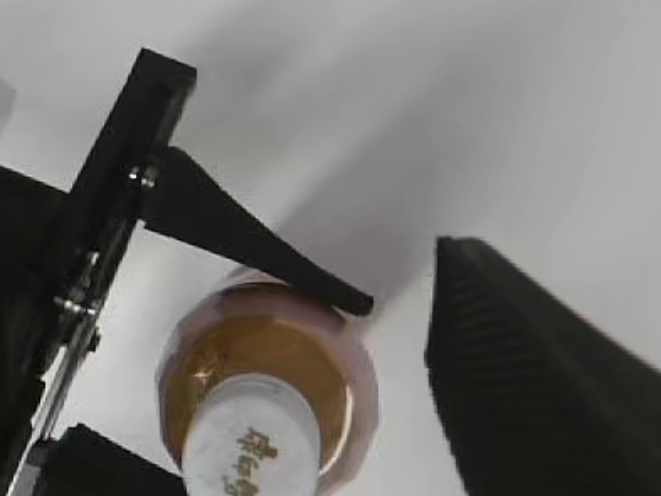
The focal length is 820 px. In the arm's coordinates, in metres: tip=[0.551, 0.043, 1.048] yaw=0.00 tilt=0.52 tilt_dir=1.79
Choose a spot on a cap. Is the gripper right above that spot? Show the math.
Cap: at (249, 451)
Going straight down, the gripper lands at: (261, 251)
Offset right in the picture ≈ 0.000 m
Offset up in the picture ≈ -0.038 m
Picture right, in the arm's axes = (cos(yaw), sin(yaw)) = (cos(0.00), sin(0.00)) = (1.000, 0.000)
Picture up, in the arm's axes = (-sin(yaw), cos(yaw)) = (0.000, 1.000)
Move = offset right × picture right + offset up × picture up = 0.000 × (1.000, 0.000) + (-0.038) × (0.000, 1.000) = (0.000, -0.038) m
Target = tip + move = (0.551, 0.043) + (0.000, -0.038) = (0.551, 0.005) m
Distance to move = √(0.000² + (-0.038)²) = 0.038 m
Lined up (within 0.02 m)? 0.038 ≥ 0.02, so no
